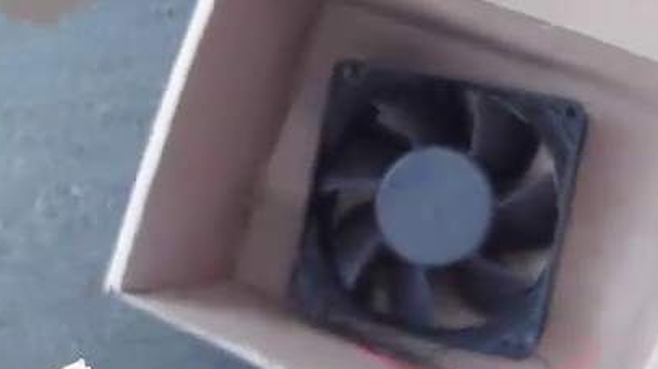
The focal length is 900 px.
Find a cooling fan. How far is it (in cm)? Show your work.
Position in the image: (443, 183)
Edges: (413, 335), (463, 81)
Size in the image = sqrt((463 - 413)**2 + (335 - 81)**2) = 259 px
Real size ~ 9.4 cm
Depth = focal length * real size / size in the image = 900 * 9.4 / 259 = 32.7 cm
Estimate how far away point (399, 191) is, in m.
0.32
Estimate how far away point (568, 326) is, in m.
0.33
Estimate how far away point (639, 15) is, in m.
0.23
